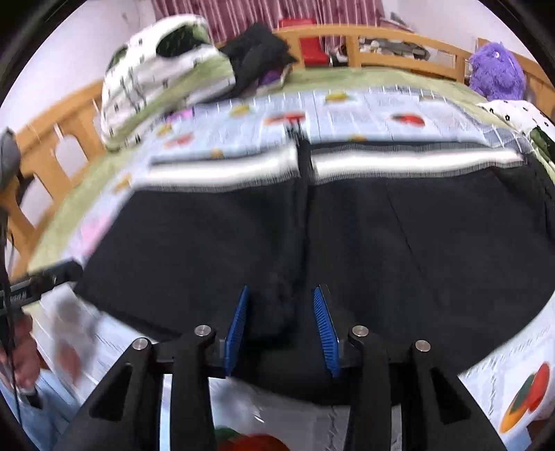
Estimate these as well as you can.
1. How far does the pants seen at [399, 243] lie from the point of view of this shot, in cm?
15.6 cm from the camera.
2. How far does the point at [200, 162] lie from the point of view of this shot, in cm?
26.4 cm from the camera.
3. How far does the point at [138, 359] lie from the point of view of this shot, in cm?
5.5 cm from the camera.
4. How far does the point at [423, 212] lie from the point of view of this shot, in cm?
17.0 cm from the camera.
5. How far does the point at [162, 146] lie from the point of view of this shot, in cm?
44.1 cm from the camera.
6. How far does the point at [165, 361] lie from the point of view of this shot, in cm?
6.3 cm from the camera.
